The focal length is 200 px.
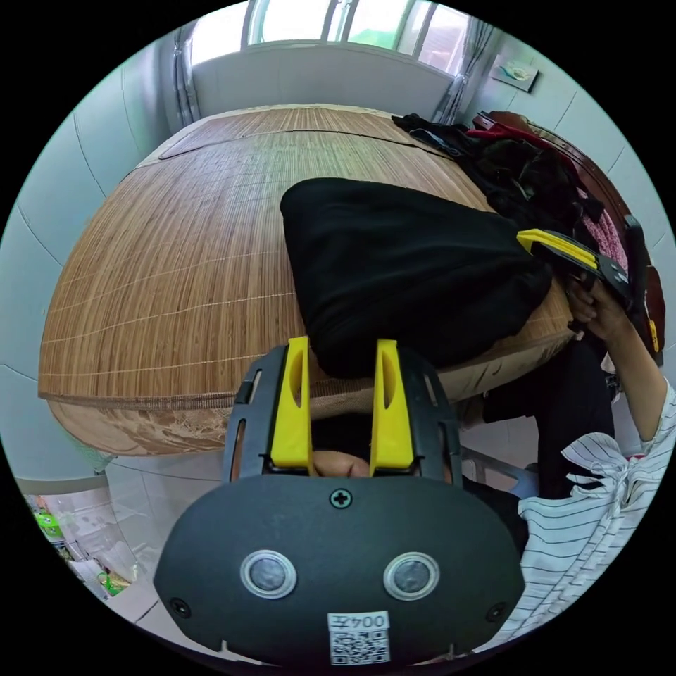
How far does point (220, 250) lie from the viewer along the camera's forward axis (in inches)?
10.02

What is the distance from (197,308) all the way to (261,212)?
207 mm

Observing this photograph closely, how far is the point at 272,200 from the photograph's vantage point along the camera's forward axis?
306 mm

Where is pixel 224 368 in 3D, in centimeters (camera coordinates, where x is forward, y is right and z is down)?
(20.2, -13.2, 2.7)

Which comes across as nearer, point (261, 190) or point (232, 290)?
point (232, 290)

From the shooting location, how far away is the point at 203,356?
202mm

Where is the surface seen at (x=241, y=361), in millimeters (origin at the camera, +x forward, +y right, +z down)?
(207, -113, 19)

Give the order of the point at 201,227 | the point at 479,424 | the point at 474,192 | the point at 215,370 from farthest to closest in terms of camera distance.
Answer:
the point at 479,424, the point at 474,192, the point at 201,227, the point at 215,370

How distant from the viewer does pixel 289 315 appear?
0.234 metres

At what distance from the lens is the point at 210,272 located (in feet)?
0.787

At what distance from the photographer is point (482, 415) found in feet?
2.425

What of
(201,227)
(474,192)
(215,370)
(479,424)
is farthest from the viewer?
(479,424)

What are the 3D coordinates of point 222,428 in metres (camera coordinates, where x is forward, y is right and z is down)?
(0.205, -0.147, 0.103)

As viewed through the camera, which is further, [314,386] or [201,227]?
[201,227]

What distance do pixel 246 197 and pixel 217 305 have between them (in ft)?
0.831

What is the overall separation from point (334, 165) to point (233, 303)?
433 mm

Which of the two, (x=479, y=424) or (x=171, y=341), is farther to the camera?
(x=479, y=424)

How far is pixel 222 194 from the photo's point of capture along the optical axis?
302mm

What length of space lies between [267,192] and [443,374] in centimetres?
44.9

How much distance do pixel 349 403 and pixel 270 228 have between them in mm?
289

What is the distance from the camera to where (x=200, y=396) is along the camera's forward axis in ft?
0.614

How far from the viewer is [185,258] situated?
24.3 centimetres

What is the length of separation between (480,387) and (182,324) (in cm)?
48.7
